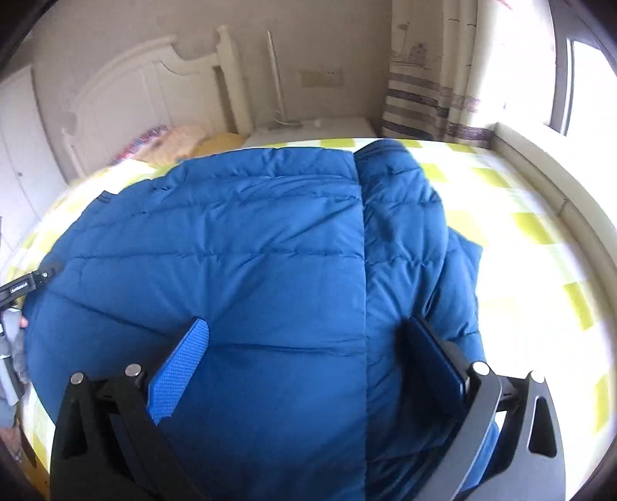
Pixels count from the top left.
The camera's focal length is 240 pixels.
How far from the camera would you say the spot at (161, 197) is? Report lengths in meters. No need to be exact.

around 0.18 m

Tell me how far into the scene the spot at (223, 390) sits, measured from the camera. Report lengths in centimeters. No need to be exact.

around 9 cm

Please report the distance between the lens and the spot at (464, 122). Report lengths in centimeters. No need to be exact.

around 33 cm

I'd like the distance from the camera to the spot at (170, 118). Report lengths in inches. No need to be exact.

around 38 in

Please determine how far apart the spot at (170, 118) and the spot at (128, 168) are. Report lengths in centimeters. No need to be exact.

around 75 cm

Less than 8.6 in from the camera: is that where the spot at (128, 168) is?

no

